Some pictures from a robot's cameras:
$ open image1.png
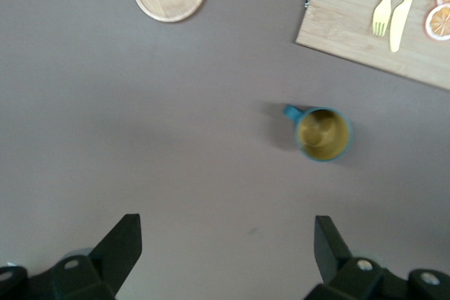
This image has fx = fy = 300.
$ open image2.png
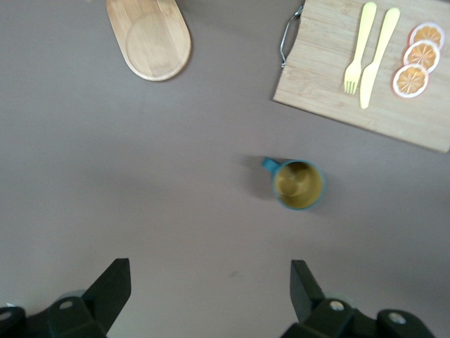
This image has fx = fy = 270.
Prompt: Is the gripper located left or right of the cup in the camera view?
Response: left

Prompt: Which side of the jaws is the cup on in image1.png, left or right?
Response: right

